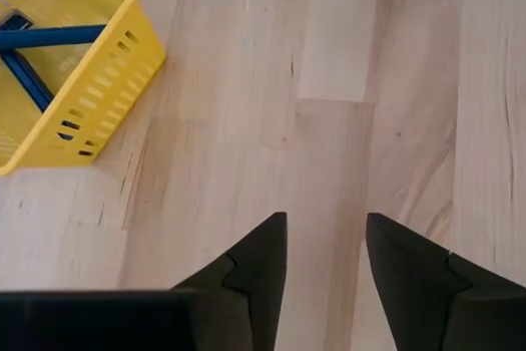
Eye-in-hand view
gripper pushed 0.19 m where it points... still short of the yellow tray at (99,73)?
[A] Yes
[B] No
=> [B]
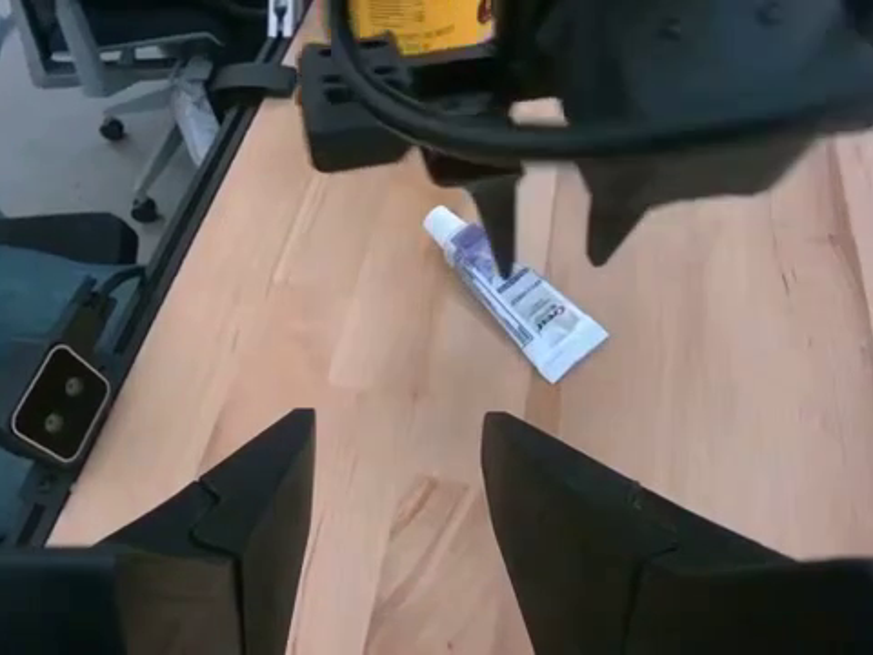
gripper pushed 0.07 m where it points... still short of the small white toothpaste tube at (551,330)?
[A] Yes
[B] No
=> [A]
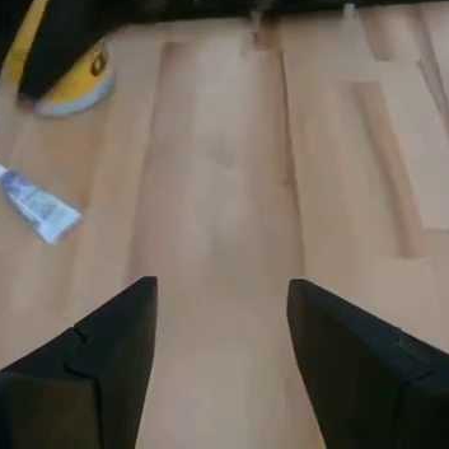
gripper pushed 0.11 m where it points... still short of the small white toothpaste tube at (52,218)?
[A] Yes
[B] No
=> [A]
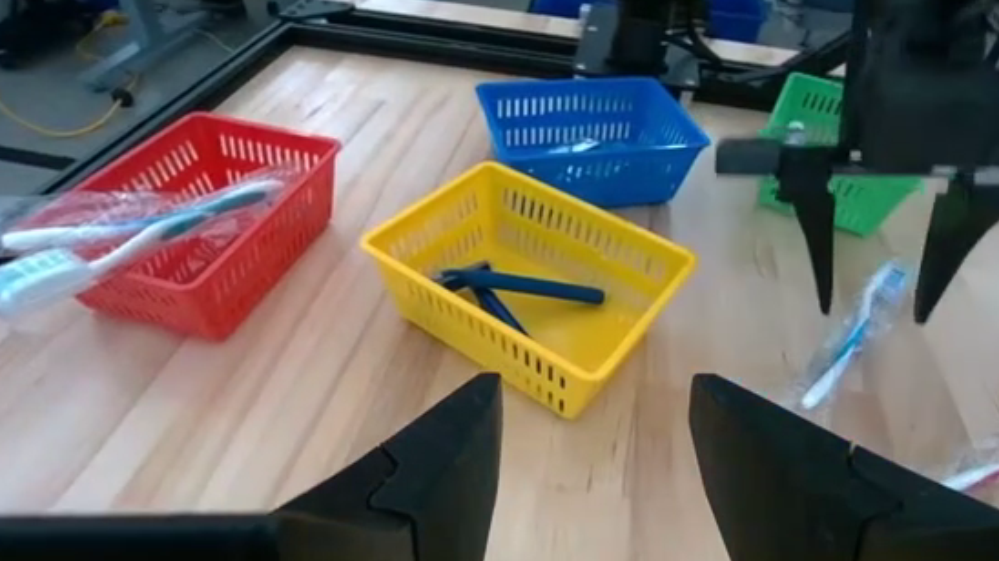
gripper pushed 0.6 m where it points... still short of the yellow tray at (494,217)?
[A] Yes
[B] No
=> [B]
